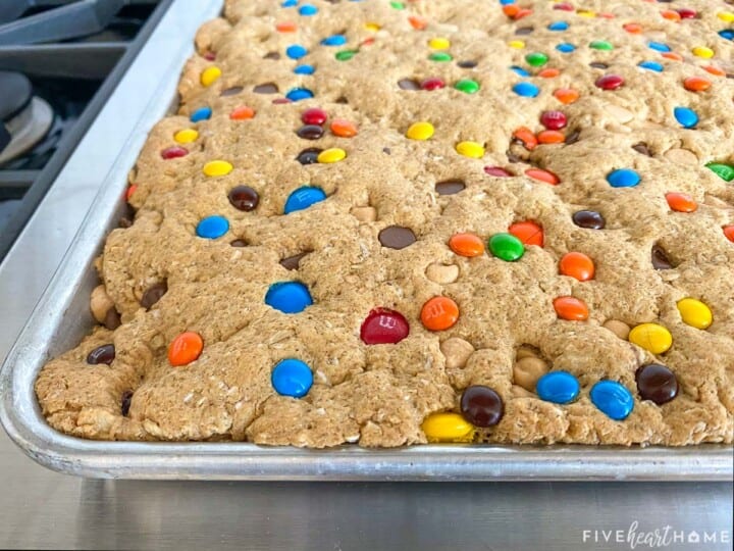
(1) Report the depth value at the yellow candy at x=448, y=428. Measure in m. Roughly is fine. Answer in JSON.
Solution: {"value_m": 0.26}
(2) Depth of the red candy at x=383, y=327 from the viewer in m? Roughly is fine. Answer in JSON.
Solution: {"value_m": 0.28}
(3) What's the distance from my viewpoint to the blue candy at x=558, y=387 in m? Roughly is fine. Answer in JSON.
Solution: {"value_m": 0.26}
